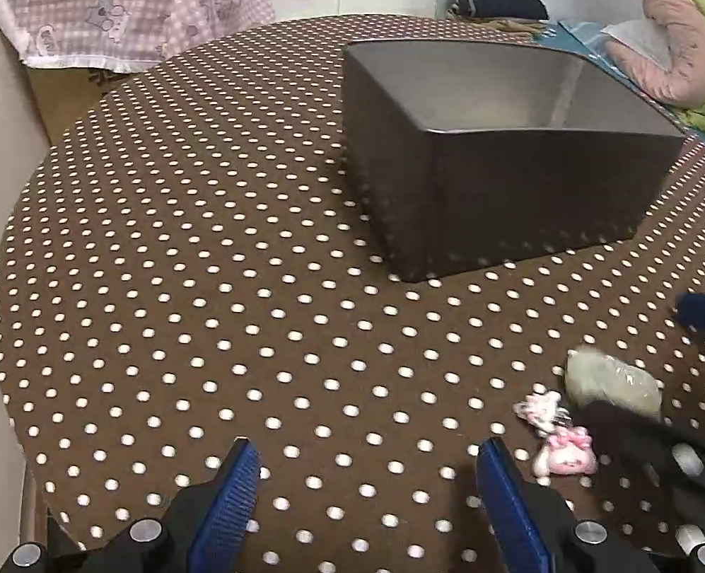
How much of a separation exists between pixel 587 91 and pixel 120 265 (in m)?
0.23

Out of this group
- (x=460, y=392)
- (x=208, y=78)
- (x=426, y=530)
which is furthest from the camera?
(x=208, y=78)

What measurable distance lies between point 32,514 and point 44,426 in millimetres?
886

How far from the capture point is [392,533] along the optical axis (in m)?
0.12

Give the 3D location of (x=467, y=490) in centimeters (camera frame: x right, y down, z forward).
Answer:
(3.6, 6.4, 12.4)

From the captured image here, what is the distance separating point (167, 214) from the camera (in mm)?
207

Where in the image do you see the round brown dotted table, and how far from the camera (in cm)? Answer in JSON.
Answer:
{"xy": [229, 322], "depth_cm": 16.4}

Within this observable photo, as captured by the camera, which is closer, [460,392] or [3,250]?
[460,392]

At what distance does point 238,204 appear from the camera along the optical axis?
0.691 feet

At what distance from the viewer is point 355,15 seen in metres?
0.45

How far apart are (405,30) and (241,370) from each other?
1.365ft

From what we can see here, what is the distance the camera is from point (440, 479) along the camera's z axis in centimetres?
12.6

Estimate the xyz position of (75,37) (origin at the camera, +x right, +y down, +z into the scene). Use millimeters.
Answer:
(-614, -573, 711)

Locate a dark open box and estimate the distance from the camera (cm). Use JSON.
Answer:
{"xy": [512, 174], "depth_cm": 14.3}

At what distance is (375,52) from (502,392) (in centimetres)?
15.2

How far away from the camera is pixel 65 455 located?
125 mm

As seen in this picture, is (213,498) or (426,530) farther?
(426,530)

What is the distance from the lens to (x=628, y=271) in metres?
0.19

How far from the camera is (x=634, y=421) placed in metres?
0.11
